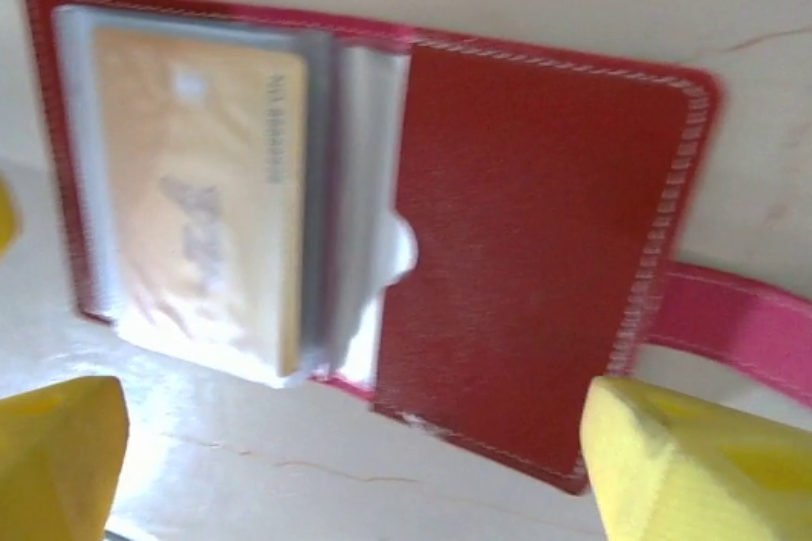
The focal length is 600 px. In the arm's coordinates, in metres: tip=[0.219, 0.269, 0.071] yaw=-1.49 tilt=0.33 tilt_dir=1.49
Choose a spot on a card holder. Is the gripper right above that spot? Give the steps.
Card holder: pixel (508, 188)
Spot straight below the gripper: (425, 254)
Error right in the image ~ 0.017 m
Error up in the image ~ 0.019 m
Image right, in the arm's axes = (cos(yaw), sin(yaw)) = (cos(-1.49), sin(-1.49)) = (0.081, -0.997)
Image up, in the arm's axes = (-sin(yaw), cos(yaw)) = (0.997, 0.081)
Move = error right * image right + error up * image up = 0.017 * (0.081, -0.997) + 0.019 * (0.997, 0.081) = (0.020, -0.015) m
Goal = tip + move = (0.219, 0.269) + (0.020, -0.015) = (0.239, 0.254) m
Length of the move = sqrt(0.020**2 + (-0.015)**2) = 0.025 m
Lined up (within 0.02 m)? 0.025 >= 0.02, so no
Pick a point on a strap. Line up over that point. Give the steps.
Strap: pixel (769, 333)
Spot straight below the gripper: (425, 254)
Error right in the image ~ 0.073 m
Error up in the image ~ -0.008 m
Image right, in the arm's axes = (cos(yaw), sin(yaw)) = (cos(-1.49), sin(-1.49)) = (0.081, -0.997)
Image up, in the arm's axes = (-sin(yaw), cos(yaw)) = (0.997, 0.081)
Move = error right * image right + error up * image up = 0.073 * (0.081, -0.997) + (-0.008) * (0.997, 0.081) = (-0.002, -0.073) m
Goal = tip + move = (0.219, 0.269) + (-0.002, -0.073) = (0.217, 0.196) m
Length of the move = sqrt((-0.002)**2 + (-0.073)**2) = 0.073 m
Lined up before moving (within 0.02 m)? 0.073 >= 0.02, so no
